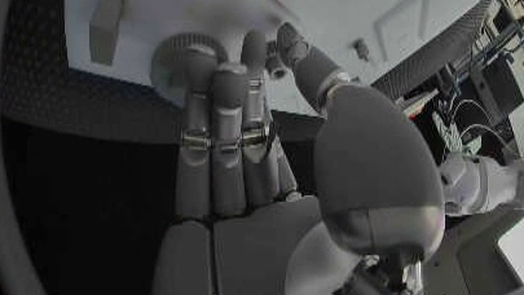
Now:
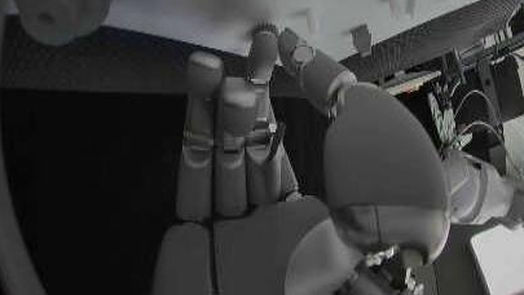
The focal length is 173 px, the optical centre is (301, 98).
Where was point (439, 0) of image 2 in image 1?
[405, 47]
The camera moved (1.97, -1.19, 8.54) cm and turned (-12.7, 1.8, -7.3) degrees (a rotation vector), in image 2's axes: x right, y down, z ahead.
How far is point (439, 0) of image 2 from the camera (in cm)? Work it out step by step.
Same point in image 1: (405, 47)
Lens distortion: too large to triangulate
Estimated depth ≈ 13.3 cm
